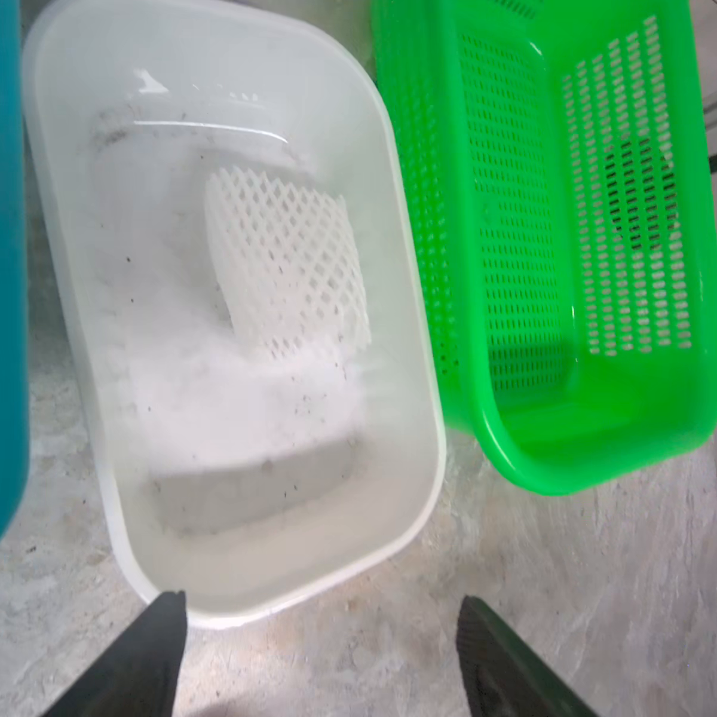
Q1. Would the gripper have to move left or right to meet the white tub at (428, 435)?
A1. right

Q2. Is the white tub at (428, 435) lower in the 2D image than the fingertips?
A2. no

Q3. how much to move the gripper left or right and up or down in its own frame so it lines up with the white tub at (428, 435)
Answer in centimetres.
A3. right 5.4, down 3.5

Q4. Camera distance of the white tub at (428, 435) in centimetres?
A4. 21.5

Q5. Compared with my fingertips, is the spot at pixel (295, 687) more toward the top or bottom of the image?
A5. bottom

